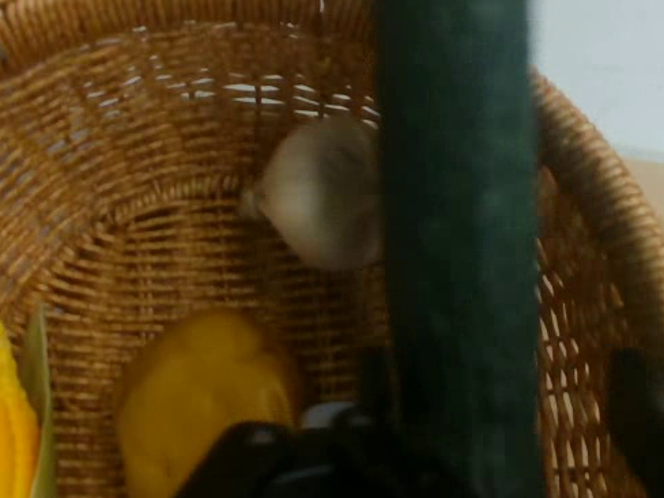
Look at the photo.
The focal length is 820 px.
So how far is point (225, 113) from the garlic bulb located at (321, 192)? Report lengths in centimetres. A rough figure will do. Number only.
5
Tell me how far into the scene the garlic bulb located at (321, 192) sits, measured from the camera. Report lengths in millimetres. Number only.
235
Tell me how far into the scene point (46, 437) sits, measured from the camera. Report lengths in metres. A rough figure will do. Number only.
0.25
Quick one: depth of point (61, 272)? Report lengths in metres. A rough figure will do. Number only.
0.28
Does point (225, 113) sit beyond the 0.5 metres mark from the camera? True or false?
False
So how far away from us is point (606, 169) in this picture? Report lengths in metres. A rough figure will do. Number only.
0.20
